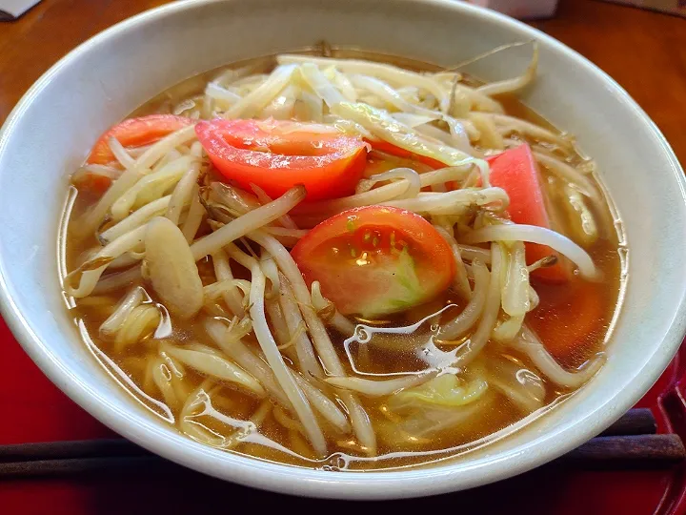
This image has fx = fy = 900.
Before I pick it up, is the ramen noodle soup wider than 85 mm?
yes
Give your best guess for how wide the wooden chopstick at (634, 423) is. Answer in millimeters. Tell me briefly.
About 8 mm.
I'd like the real length of the red tomato wedge at (285, 155), please. Answer in millimeters. Tell me briefly.
Around 53 mm long.
